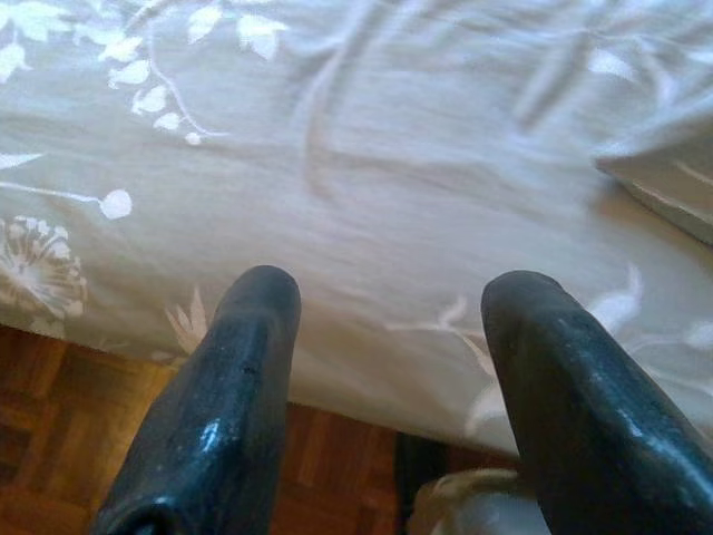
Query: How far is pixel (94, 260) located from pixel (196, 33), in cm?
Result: About 17.3cm apart.
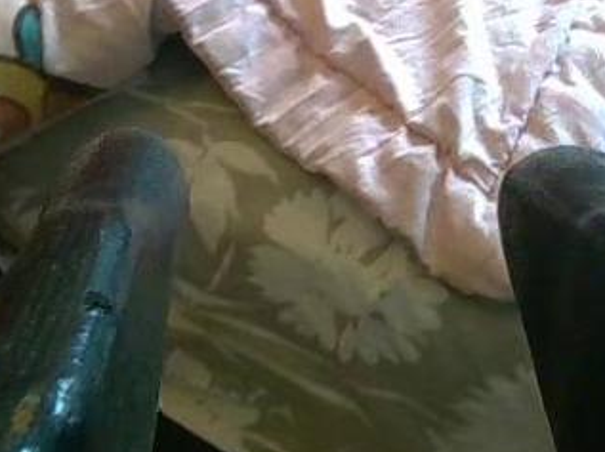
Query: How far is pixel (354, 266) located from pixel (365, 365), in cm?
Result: About 6.3cm apart.
